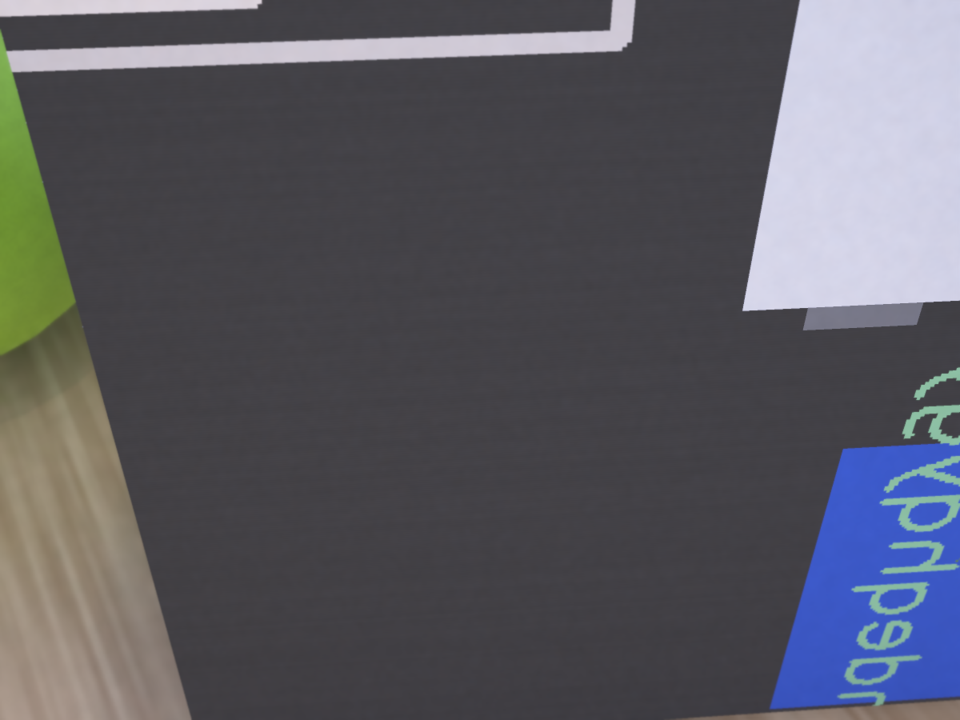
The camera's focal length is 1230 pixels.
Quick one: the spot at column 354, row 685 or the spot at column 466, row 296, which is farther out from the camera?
spot at column 354, row 685

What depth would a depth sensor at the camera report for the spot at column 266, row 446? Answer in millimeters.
132

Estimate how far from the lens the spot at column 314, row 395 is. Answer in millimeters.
128

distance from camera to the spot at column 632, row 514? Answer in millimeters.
144

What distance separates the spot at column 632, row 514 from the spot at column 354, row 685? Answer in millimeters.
46

